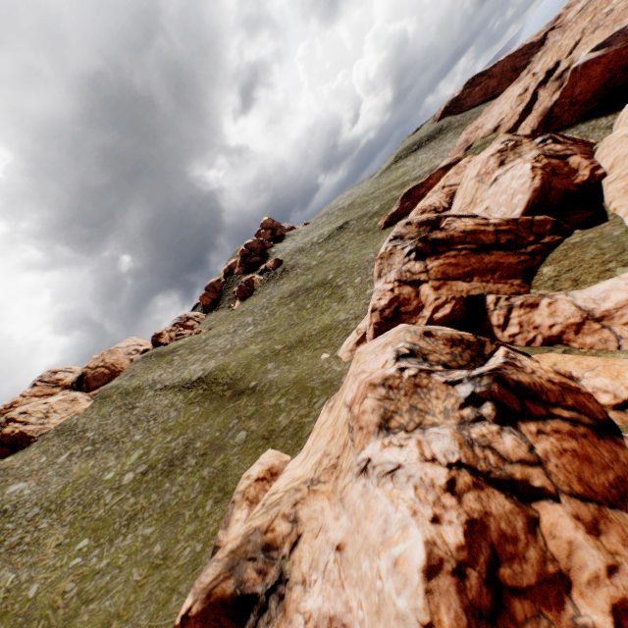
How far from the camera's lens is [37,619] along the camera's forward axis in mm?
20703

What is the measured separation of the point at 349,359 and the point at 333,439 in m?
11.1

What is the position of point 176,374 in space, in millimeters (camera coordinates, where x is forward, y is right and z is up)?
(45156, -19826, -8678)

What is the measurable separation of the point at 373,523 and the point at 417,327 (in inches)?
391

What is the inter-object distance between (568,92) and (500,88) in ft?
153

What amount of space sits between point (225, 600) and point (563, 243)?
29928mm

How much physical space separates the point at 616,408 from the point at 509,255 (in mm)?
13346

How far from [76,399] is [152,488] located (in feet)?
118

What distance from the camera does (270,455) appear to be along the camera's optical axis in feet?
71.8

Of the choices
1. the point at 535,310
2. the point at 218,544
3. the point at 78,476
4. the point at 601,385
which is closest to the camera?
the point at 601,385

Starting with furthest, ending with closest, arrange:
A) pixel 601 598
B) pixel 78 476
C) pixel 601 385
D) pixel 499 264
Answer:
pixel 78 476
pixel 499 264
pixel 601 385
pixel 601 598

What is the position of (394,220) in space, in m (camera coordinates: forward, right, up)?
(51.28, 13.22, 15.30)

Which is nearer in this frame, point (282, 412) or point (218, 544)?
point (218, 544)

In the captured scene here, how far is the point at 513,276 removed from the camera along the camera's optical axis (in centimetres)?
2247

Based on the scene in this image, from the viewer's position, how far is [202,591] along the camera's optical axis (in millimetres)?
14148

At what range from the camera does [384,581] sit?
8.80 metres

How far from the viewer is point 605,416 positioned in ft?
42.8

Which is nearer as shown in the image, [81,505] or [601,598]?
[601,598]

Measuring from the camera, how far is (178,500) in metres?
25.1

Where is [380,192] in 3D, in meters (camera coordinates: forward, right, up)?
(68.81, 14.52, 26.56)

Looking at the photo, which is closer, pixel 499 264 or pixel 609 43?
pixel 499 264

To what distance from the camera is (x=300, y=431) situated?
23.9m

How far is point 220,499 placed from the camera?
2286 cm
